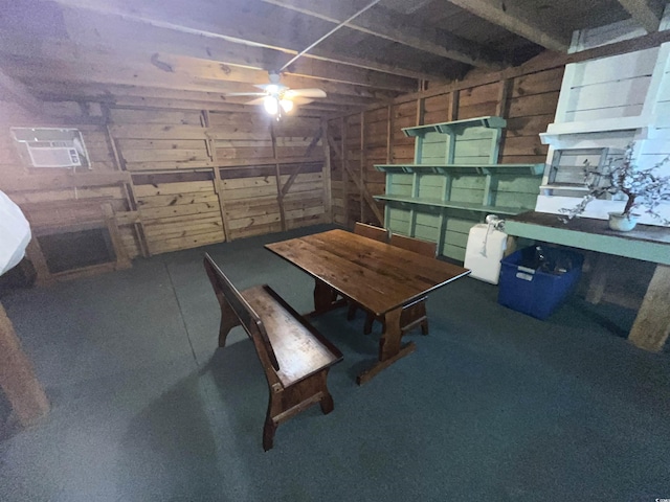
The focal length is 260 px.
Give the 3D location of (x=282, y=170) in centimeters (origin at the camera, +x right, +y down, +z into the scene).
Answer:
(-105, -159, 522)

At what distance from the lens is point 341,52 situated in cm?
231

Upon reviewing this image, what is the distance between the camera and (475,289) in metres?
2.79

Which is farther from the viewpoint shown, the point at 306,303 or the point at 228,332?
the point at 306,303

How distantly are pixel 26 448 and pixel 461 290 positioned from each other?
332 centimetres

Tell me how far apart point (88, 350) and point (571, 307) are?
4131 mm

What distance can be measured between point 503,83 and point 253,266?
3.57 m

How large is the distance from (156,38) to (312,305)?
99.1 inches

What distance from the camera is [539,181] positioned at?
8.73 ft

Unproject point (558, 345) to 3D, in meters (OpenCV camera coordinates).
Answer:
(1.66, 0.70, 1.96)

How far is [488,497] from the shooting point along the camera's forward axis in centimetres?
112

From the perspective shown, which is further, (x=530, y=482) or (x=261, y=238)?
(x=261, y=238)

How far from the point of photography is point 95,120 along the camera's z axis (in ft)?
11.6

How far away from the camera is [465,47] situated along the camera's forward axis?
2.35 meters

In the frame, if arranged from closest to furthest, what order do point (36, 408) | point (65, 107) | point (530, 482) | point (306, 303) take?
point (530, 482) < point (36, 408) < point (306, 303) < point (65, 107)

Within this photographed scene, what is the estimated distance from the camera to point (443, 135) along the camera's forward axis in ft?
11.0

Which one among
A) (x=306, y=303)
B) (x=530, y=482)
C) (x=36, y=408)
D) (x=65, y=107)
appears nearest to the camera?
(x=530, y=482)

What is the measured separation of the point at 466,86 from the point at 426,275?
2.66 metres

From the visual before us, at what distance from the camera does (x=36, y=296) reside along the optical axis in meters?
2.94

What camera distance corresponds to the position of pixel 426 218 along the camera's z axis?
3.82 metres

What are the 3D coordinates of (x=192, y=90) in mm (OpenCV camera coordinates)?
(-1704, -1916, 3143)

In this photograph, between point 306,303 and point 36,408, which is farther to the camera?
point 306,303

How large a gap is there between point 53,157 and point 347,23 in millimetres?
4075
